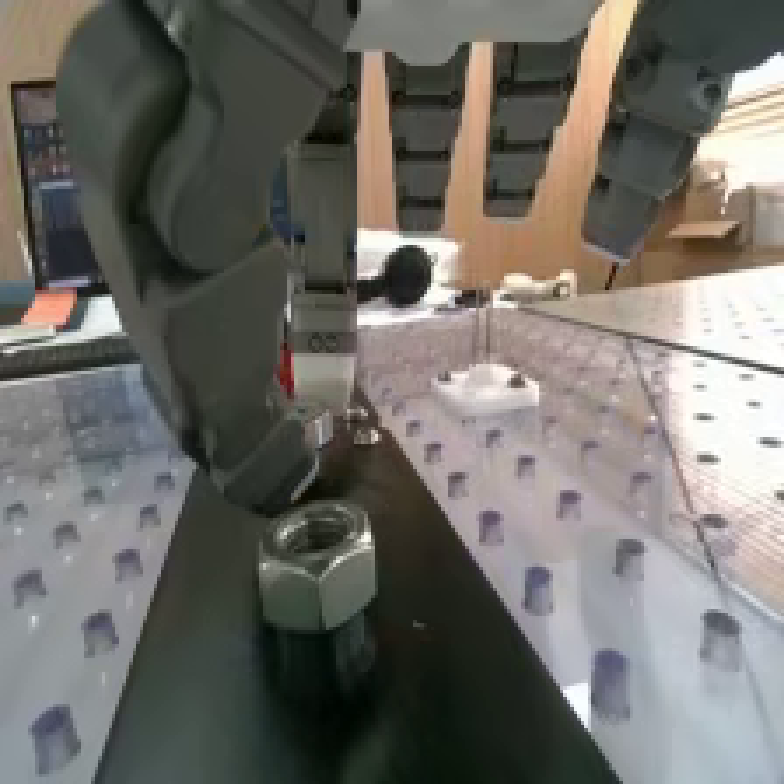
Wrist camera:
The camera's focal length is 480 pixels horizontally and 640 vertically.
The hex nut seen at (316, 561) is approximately 1.8 cm in width.
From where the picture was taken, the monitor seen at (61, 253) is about 94.4 cm away.
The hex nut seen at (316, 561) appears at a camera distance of 7.4 cm.
